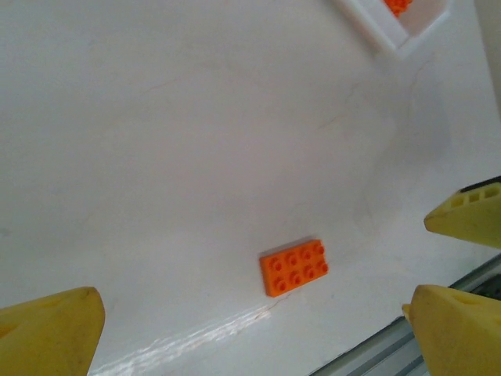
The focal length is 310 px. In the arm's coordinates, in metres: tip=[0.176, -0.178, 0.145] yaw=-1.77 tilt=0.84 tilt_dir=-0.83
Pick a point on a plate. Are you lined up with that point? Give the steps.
Plate: at (423, 21)
Spot straight below the gripper: (145, 274)
Gap right in the picture ≈ 0.273 m
Gap up in the picture ≈ 0.265 m
Picture right, in the arm's axes = (cos(yaw), sin(yaw)) = (cos(-1.77), sin(-1.77)) = (-0.198, -0.980)
Picture up, in the arm's axes = (-sin(yaw), cos(yaw)) = (0.980, -0.198)
Move = gap right · picture right + gap up · picture up = 0.273 · (-0.198, -0.980) + 0.265 · (0.980, -0.198) = (0.206, -0.320) m
New position = tip + move = (0.176, -0.178) + (0.206, -0.320) = (0.382, -0.498) m
Length of the move = √(0.206² + (-0.320)²) = 0.381 m
Lined up (within 0.02 m)? 0.381 ≥ 0.02, so no
